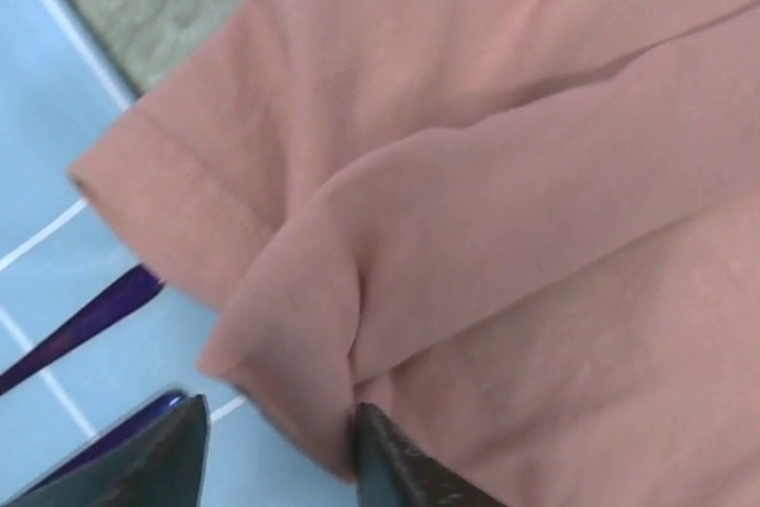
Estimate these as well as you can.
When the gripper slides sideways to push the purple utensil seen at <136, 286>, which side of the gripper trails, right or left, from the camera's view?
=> right
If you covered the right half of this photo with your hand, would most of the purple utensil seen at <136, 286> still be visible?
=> yes
